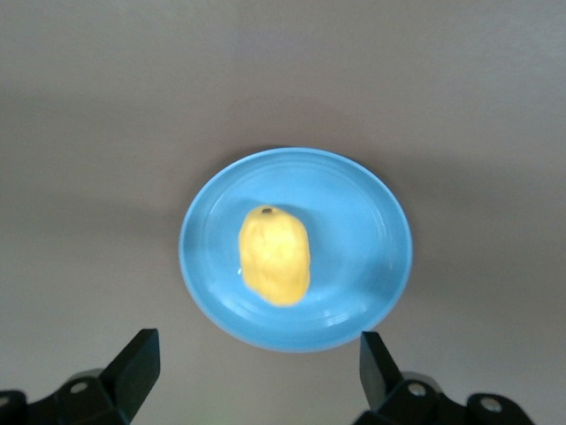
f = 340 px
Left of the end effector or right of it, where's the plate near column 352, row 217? right
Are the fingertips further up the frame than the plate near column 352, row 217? no
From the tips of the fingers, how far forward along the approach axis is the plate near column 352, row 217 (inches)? 5.2 inches
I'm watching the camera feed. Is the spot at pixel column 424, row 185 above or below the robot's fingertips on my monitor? above
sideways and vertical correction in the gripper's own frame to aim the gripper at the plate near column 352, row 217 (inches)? 2.7 inches to the right, then 1.6 inches up
